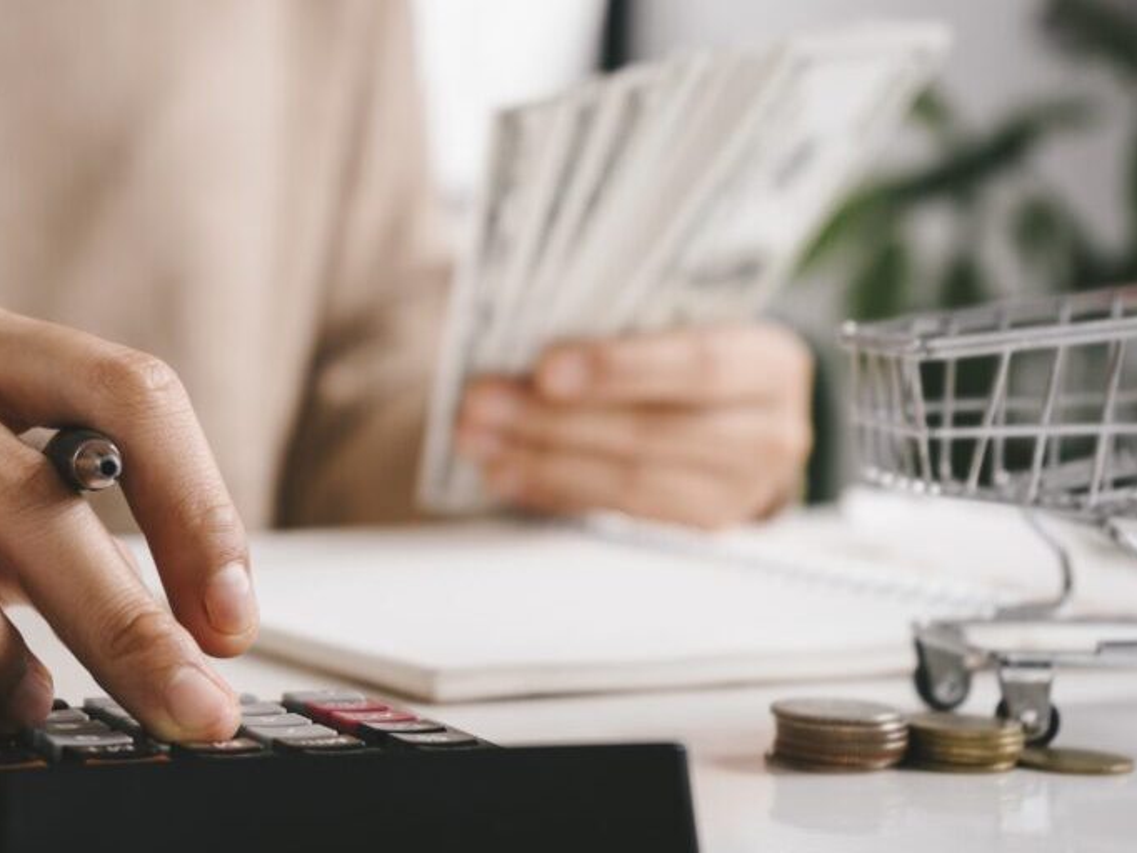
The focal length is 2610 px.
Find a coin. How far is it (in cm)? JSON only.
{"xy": [837, 735], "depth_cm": 46.9}
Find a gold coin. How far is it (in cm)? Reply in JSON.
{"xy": [837, 712], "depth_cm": 47.8}
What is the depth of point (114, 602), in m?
0.42
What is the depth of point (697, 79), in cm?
71.6
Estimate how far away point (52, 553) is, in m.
0.43
